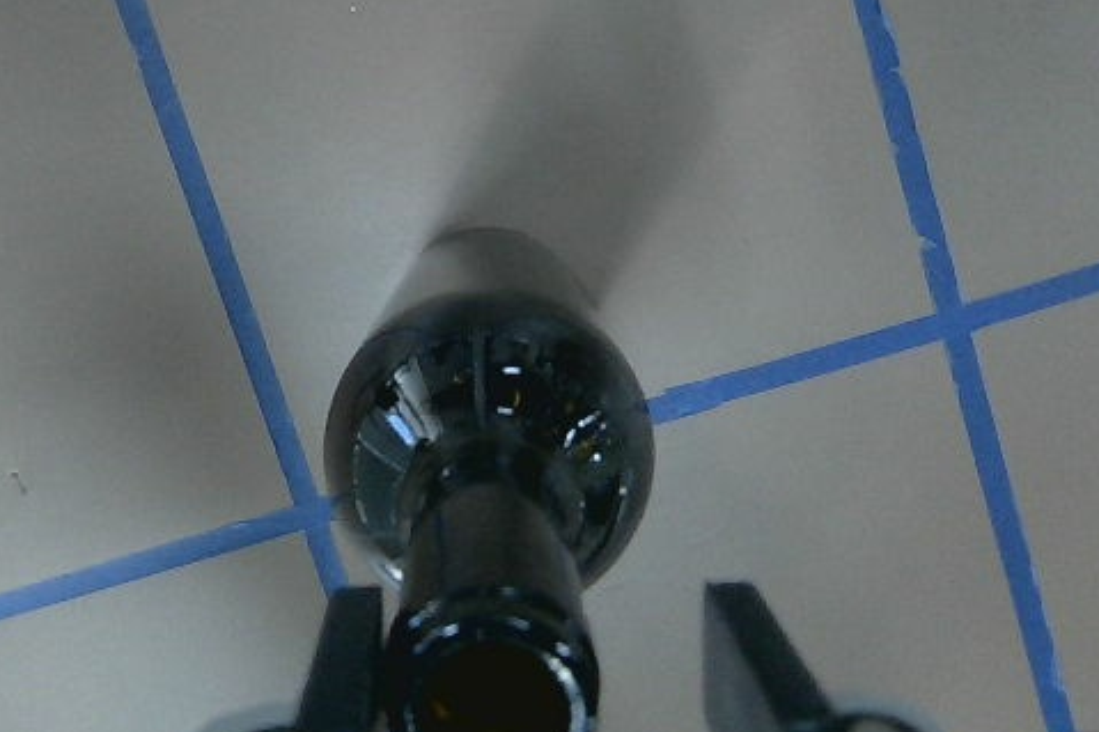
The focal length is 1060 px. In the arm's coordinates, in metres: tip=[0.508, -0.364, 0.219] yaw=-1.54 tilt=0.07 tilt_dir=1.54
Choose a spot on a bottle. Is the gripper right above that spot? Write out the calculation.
Bottle: pixel (487, 423)
Spot straight below the gripper: (544, 644)
Error right in the image: about -0.011 m
Error up in the image: about 0.021 m
Image right, in the arm's axes = (cos(yaw), sin(yaw)) = (cos(-1.54), sin(-1.54)) = (0.031, -1.000)
Image up, in the arm's axes = (-sin(yaw), cos(yaw)) = (1.000, 0.031)
Move = error right * image right + error up * image up = -0.011 * (0.031, -1.000) + 0.021 * (1.000, 0.031) = (0.021, 0.012) m
Target = tip + move = (0.508, -0.364) + (0.021, 0.012) = (0.529, -0.352) m
Length of the move = sqrt(0.021^2 + 0.012^2) = 0.024 m
Lined up (within 0.02 m)? 0.024 >= 0.02, so no
